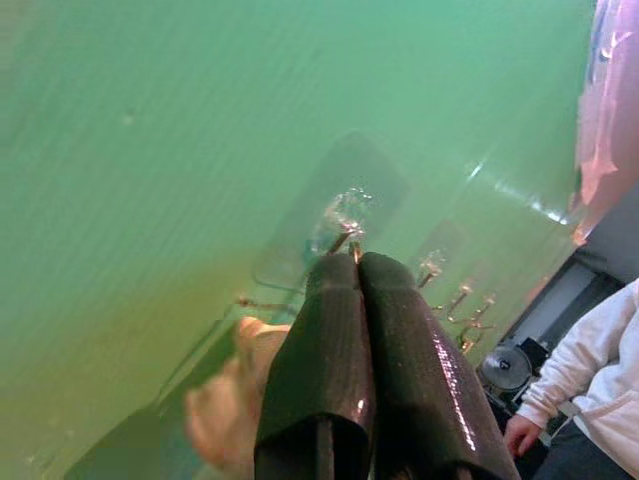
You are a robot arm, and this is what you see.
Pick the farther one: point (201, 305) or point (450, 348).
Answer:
Point (201, 305) is the more distant one.
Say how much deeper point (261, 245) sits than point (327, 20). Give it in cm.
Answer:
Around 2.2 cm, I think.
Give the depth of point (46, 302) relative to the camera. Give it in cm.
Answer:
It's about 9.0 cm away.
